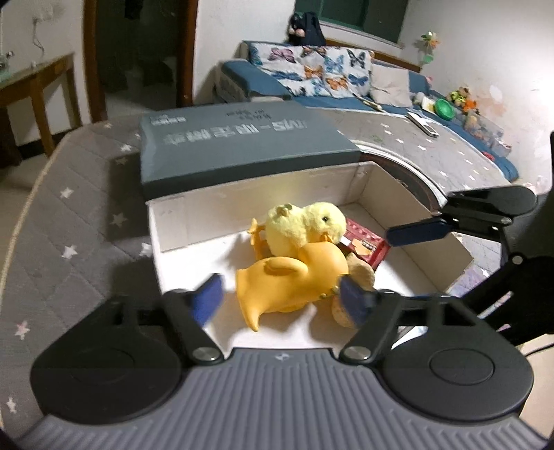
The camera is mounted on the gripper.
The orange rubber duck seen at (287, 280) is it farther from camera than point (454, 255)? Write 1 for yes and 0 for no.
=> 0
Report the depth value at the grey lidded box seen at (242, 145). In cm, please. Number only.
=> 29.0
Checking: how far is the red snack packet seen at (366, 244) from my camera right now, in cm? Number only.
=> 26.1
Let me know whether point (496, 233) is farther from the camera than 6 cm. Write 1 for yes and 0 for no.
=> 1
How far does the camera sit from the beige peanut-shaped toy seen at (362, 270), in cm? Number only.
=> 22.0
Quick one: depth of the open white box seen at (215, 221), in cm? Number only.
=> 25.2
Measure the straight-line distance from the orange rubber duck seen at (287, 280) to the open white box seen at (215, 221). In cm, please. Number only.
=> 10.5
